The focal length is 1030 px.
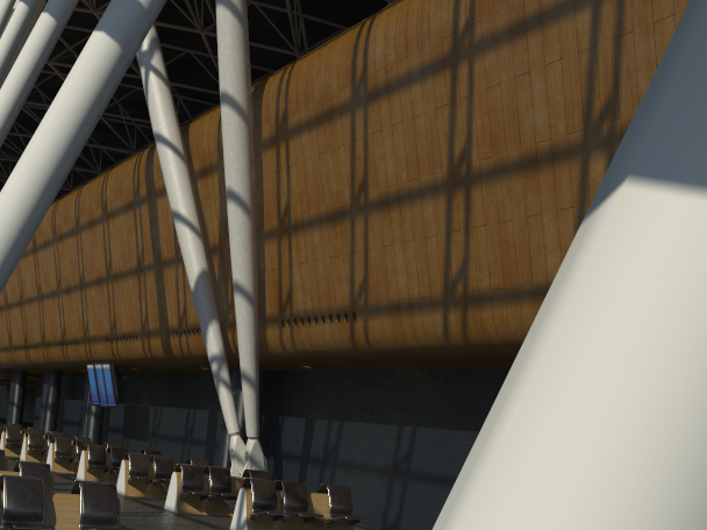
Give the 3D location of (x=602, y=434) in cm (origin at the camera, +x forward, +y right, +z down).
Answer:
(43, 11, 7)

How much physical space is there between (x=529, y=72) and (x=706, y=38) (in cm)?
1296

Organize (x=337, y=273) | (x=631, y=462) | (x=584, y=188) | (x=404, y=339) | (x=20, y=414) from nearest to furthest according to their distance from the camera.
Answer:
(x=631, y=462)
(x=584, y=188)
(x=404, y=339)
(x=337, y=273)
(x=20, y=414)

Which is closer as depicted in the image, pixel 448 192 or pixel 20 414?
pixel 448 192

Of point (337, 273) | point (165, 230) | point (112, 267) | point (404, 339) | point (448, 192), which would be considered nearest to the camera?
point (448, 192)

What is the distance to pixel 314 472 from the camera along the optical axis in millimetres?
21355

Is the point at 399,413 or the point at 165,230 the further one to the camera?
the point at 165,230

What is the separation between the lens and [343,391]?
20.9m

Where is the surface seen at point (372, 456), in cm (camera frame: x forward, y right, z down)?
(1948, 37, 366)

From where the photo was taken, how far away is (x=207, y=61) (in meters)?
48.5

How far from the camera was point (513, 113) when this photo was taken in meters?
13.4

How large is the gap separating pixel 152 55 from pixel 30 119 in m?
39.8

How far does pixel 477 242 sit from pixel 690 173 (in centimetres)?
1382

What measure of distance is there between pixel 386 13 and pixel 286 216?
14.4 feet

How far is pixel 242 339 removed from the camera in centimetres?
1988

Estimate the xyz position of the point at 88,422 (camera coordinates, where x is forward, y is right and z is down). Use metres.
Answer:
(33.79, -8.85, 5.21)

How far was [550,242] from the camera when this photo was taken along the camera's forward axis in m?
13.0

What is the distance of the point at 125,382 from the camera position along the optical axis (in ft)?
98.8

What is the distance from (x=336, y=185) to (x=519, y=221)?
468 centimetres

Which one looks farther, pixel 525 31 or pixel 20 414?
pixel 20 414

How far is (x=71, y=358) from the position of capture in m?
32.9

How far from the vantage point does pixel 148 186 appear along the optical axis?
25.1m

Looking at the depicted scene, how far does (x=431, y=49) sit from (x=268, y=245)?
6.17 meters
